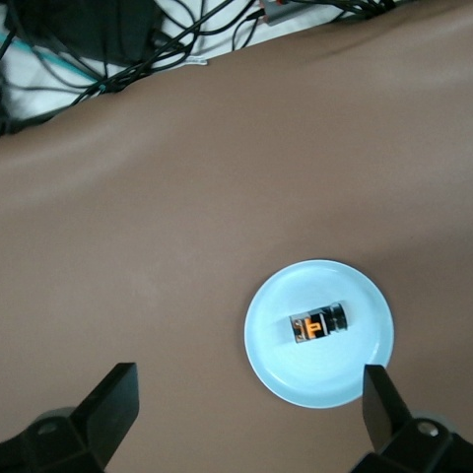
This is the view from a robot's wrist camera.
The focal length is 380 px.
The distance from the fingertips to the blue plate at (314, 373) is thirty-five centimetres.
